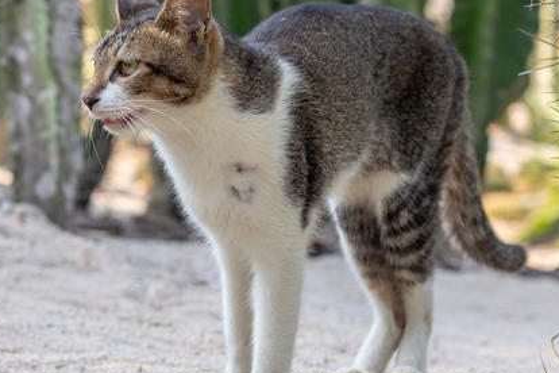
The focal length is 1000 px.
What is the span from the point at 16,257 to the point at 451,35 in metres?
2.45

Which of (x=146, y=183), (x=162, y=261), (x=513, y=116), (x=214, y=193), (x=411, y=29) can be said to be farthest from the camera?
(x=513, y=116)

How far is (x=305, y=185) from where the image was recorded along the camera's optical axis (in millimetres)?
2655

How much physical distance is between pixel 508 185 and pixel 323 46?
6.92 meters

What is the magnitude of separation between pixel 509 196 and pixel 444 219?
5.99 metres

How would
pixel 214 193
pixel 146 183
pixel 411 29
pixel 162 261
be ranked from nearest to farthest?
pixel 214 193, pixel 411 29, pixel 162 261, pixel 146 183

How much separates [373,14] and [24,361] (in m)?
1.55

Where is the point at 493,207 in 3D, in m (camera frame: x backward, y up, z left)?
(-9.05, -0.19, -1.92)

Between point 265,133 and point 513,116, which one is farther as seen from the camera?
point 513,116

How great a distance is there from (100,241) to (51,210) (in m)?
0.39

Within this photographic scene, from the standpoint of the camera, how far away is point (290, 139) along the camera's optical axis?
104 inches

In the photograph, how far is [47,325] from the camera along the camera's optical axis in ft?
11.6

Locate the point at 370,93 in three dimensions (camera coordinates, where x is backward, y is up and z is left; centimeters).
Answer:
(-303, 28, -28)

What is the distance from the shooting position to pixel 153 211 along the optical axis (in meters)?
6.62

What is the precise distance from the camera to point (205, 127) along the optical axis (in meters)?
2.58

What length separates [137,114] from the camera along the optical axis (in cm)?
254

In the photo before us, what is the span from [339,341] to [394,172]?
3.86 feet

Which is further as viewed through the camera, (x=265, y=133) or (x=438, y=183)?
(x=438, y=183)

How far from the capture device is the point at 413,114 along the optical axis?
3.19 m

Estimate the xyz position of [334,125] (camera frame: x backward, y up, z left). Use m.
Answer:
(-2.82, 0.17, -0.15)

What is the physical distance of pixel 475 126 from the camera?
5071mm

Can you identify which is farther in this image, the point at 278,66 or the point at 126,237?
the point at 126,237

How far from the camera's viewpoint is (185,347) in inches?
141
